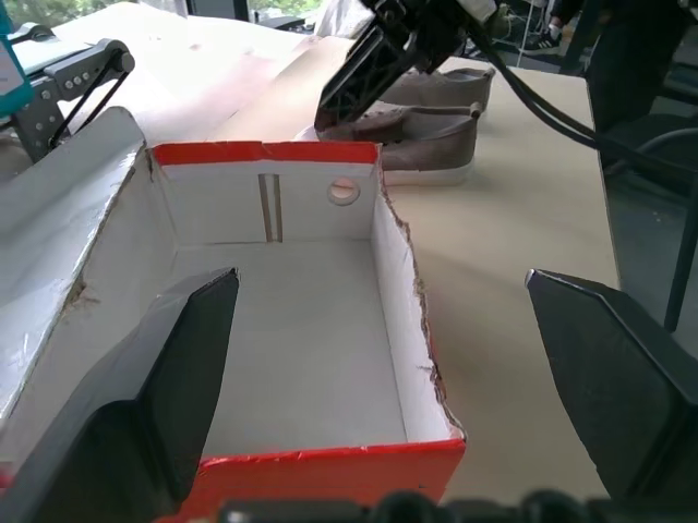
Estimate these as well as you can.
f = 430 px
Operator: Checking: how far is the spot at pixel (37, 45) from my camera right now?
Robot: 0.417 meters
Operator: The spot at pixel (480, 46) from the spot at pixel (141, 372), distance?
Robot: 0.301 meters
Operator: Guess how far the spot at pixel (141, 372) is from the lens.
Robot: 0.061 meters
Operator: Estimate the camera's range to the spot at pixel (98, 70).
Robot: 0.417 meters
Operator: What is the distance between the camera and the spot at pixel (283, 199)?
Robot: 0.294 meters
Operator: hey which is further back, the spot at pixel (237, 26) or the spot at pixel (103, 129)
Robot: the spot at pixel (237, 26)
